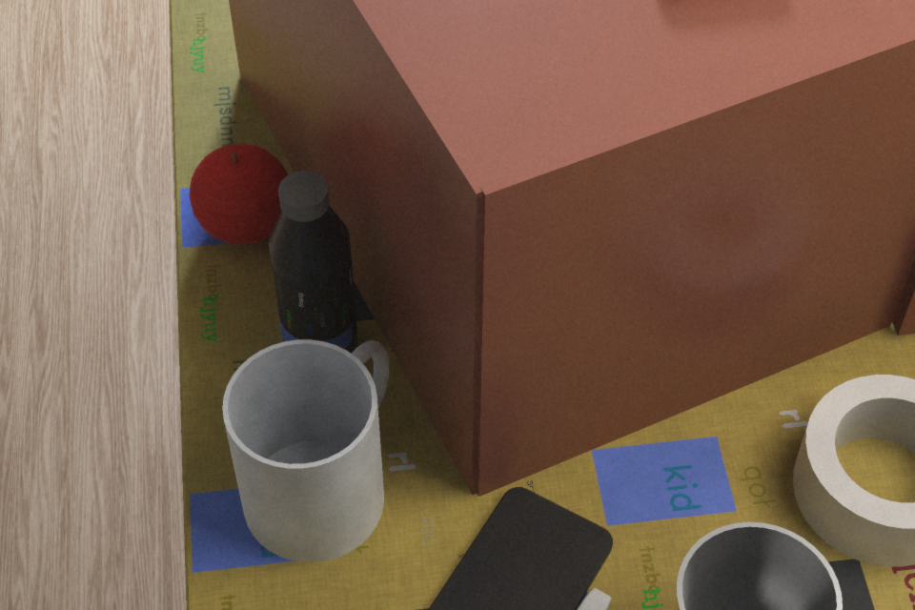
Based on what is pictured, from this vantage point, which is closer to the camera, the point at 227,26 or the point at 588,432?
the point at 588,432

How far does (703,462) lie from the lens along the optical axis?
1.040 meters

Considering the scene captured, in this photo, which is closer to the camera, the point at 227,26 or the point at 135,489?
the point at 227,26

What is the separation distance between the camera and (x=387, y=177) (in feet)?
3.085

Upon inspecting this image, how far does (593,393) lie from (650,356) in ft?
0.137

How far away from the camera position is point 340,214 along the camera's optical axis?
3.584 ft

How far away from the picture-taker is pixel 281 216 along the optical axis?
0.986 m

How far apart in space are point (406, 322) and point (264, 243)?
0.173 meters

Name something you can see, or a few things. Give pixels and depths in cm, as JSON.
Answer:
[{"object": "mug", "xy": [306, 425], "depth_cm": 103.0}]

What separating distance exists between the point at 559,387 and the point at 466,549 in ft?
0.402

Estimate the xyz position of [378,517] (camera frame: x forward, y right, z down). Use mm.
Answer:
(1010, -50, 134)

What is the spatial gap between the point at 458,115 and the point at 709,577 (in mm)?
304

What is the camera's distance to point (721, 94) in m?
0.831

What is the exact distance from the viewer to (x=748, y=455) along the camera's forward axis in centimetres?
104.3

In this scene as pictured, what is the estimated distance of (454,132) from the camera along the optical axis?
81.5cm

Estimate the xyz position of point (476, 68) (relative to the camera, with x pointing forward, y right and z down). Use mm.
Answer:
(843, 10, -124)

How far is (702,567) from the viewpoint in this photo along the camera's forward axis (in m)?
0.901

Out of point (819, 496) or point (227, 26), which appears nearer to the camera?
point (819, 496)
